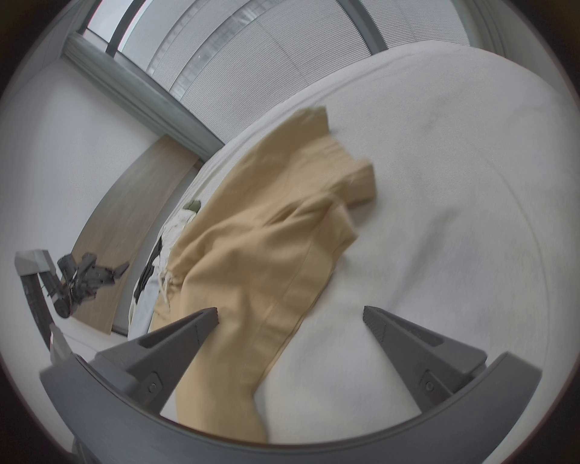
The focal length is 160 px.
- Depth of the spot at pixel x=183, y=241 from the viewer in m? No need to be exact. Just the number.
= 0.21
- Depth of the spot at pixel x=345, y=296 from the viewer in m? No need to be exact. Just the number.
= 0.09
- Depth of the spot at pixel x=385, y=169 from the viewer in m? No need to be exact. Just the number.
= 0.12
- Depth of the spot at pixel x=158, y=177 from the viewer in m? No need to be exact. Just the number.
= 0.91
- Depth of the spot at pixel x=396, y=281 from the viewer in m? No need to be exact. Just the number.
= 0.08
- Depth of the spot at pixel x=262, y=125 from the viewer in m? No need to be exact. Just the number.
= 0.60
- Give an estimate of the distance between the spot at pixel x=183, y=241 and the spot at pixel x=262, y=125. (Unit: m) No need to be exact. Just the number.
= 0.62
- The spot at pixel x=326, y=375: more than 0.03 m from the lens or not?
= Yes
